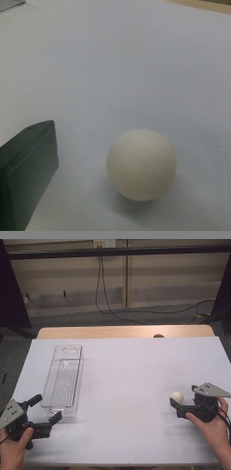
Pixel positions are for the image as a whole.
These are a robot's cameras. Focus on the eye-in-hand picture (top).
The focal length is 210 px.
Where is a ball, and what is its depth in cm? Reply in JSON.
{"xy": [143, 164], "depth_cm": 10.7}
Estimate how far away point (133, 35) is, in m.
0.27
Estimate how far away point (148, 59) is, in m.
0.23
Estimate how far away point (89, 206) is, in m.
0.13
